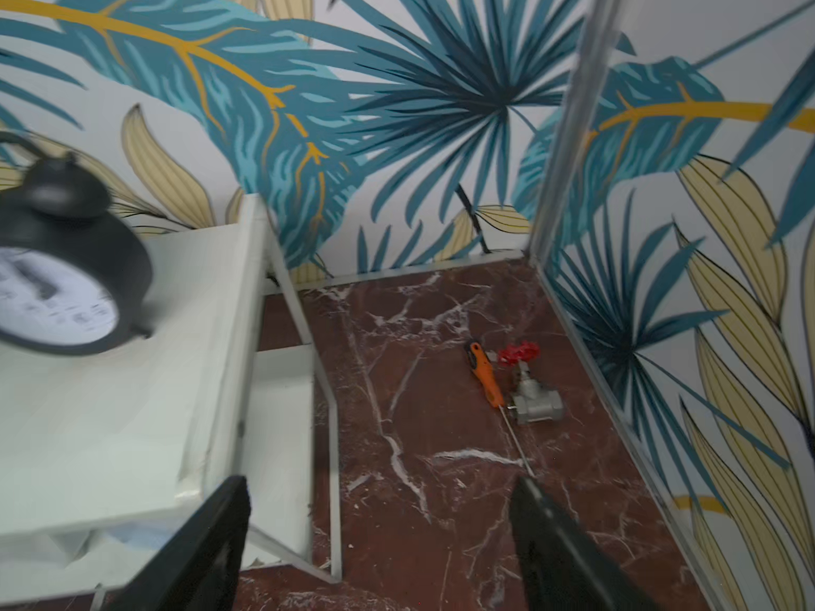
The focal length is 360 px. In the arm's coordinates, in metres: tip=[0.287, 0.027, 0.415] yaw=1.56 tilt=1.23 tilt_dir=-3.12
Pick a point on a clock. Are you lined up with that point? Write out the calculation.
Clock: at (39, 267)
Spot straight below the gripper: below the image
Gap right in the image ≈ -0.181 m
Gap up in the image ≈ 0.107 m
Image right, in the arm's axes = (cos(yaw), sin(yaw)) = (cos(1.56), sin(1.56)) = (0.011, 1.000)
Image up, in the arm's axes = (-sin(yaw), cos(yaw)) = (-1.000, 0.011)
Move = gap right × image right + gap up × image up = -0.181 × (0.011, 1.000) + 0.107 × (-1.000, 0.011) = (-0.109, -0.180) m
New position = tip + move = (0.287, 0.027) + (-0.109, -0.180) = (0.178, -0.153) m
Distance to move = √((-0.109)² + (-0.180)²) = 0.210 m
Lined up (within 0.02 m)? 0.210 ≥ 0.02, so no
